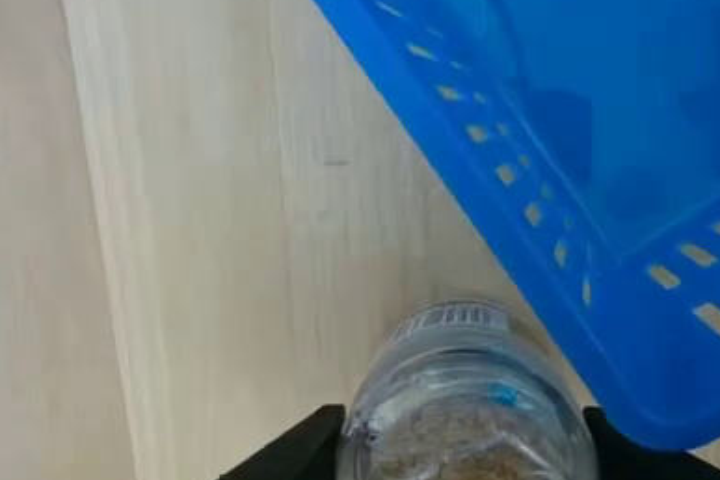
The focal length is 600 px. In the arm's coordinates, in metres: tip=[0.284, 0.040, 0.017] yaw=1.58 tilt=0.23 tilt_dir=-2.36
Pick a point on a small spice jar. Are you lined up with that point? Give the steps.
Small spice jar: pixel (466, 454)
Spot straight below the gripper: (459, 433)
Gap right in the image: about 0.003 m
Gap up in the image: about 0.008 m, ignoring height (the point only appears below the landing spot because of the viewpoint)
Image right, in the arm's axes = (cos(yaw), sin(yaw)) = (cos(1.58), sin(1.58)) = (-0.009, 1.000)
Image up, in the arm's axes = (-sin(yaw), cos(yaw)) = (-1.000, -0.009)
Move = gap right * image right + gap up * image up = 0.003 * (-0.009, 1.000) + 0.008 * (-1.000, -0.009) = (-0.008, 0.003) m
Target = tip + move = (0.284, 0.040) + (-0.008, 0.003) = (0.276, 0.043) m
Distance to move = sqrt((-0.008)^2 + 0.003^2) = 0.009 m
Lined up (within 0.02 m)? 0.009 < 0.02, so yes
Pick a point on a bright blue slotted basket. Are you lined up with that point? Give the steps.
Bright blue slotted basket: pixel (706, 146)
Spot straight below the gripper: (459, 433)
Gap right in the image: about 0.045 m
Gap up in the image: about 0.052 m
Image right, in the arm's axes = (cos(yaw), sin(yaw)) = (cos(1.58), sin(1.58)) = (-0.009, 1.000)
Image up, in the arm's axes = (-sin(yaw), cos(yaw)) = (-1.000, -0.009)
Move = gap right * image right + gap up * image up = 0.045 * (-0.009, 1.000) + 0.052 * (-1.000, -0.009) = (-0.052, 0.045) m
Target = tip + move = (0.284, 0.040) + (-0.052, 0.045) = (0.232, 0.085) m
Distance to move = sqrt((-0.052)^2 + 0.045^2) = 0.069 m
Lined up (within 0.02 m)? 0.069 >= 0.02, so no
